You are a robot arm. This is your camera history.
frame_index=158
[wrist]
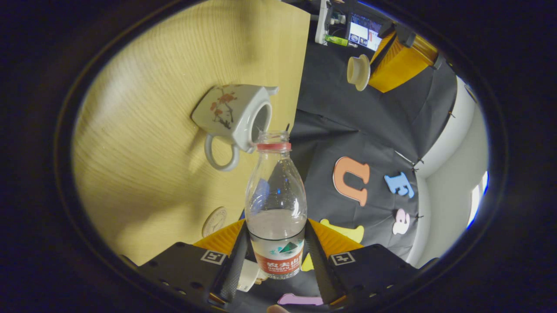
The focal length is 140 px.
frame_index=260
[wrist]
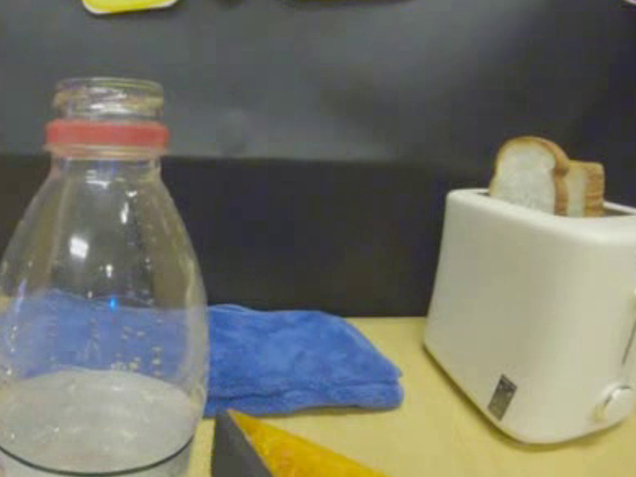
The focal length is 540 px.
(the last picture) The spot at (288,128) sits 52.2 centimetres from the camera.
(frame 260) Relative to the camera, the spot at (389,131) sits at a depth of 52.6 centimetres.
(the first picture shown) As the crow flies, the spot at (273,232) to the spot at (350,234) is 66.9 centimetres.
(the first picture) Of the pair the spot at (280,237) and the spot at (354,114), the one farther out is the spot at (354,114).
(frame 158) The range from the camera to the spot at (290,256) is 11.6 centimetres.
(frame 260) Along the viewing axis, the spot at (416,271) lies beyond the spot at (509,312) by 20.7 centimetres.
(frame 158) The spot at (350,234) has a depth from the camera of 57.6 centimetres.
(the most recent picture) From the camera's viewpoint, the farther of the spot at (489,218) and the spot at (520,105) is the spot at (520,105).
